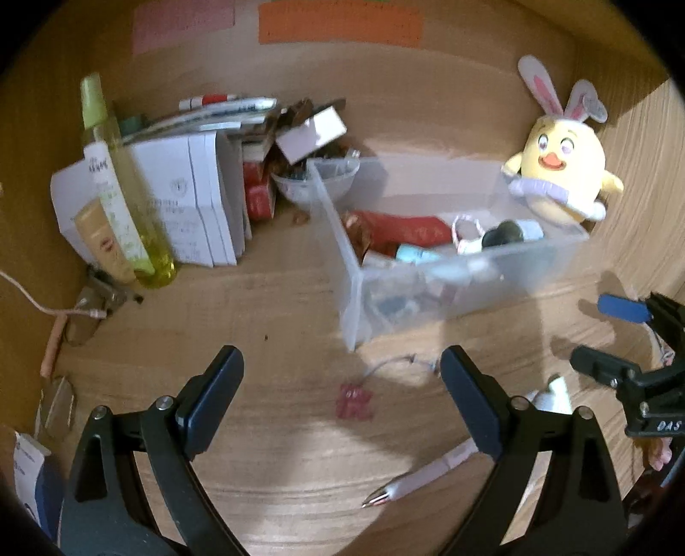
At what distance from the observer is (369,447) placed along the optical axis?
0.447 feet

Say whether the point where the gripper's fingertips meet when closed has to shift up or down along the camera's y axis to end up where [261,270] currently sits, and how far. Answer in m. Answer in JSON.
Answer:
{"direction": "up", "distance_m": 0.041}

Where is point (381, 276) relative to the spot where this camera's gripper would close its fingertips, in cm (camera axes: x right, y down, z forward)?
(2.0, -3.5, 0.3)

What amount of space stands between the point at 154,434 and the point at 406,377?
15.8 centimetres

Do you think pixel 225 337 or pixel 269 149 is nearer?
pixel 225 337

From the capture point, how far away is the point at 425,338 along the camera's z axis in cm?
19.3

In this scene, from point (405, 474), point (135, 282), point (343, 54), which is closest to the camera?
point (405, 474)

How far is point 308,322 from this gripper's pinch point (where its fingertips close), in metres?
0.078

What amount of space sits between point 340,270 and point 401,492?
0.139 metres

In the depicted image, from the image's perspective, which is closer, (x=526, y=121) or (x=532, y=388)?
(x=532, y=388)

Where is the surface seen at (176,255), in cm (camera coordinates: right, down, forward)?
(-17.5, -2.3, 23.9)

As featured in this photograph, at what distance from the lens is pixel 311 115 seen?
24.3cm

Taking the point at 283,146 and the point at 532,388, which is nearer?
the point at 532,388

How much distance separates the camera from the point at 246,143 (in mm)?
221

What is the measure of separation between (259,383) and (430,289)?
0.131m

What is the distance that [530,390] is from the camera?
0.502 ft

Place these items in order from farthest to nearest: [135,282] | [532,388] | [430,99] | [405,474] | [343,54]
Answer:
[430,99], [343,54], [135,282], [532,388], [405,474]

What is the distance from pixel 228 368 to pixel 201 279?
17.6 centimetres

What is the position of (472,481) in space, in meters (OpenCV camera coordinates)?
(0.082, 0.129, 0.112)

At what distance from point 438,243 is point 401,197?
0.235 feet

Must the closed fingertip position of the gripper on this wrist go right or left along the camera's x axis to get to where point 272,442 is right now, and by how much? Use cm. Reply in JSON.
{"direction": "left", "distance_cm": 4.4}

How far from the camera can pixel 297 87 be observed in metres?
0.267

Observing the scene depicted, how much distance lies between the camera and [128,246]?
0.603 ft

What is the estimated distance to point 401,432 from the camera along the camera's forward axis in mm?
142

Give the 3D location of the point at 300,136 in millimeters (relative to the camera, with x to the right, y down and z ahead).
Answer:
(-45, -149, 250)

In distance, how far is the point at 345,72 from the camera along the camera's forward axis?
0.858 feet

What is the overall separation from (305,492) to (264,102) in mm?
299
